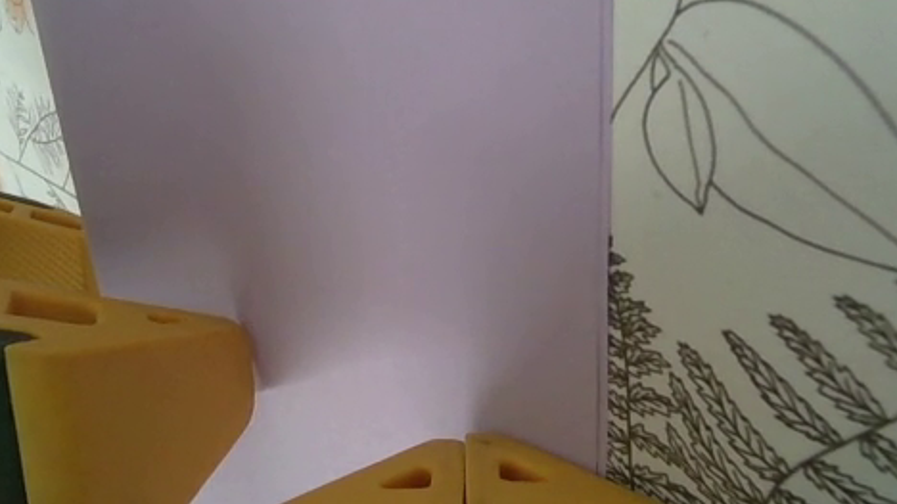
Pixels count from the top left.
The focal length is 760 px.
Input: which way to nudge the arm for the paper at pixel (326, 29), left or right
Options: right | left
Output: left
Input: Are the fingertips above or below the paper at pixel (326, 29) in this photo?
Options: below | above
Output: below
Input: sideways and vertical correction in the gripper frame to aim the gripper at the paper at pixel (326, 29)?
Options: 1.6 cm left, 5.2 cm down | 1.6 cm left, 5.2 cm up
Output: 1.6 cm left, 5.2 cm up
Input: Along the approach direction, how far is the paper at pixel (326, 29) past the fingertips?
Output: 1.6 cm
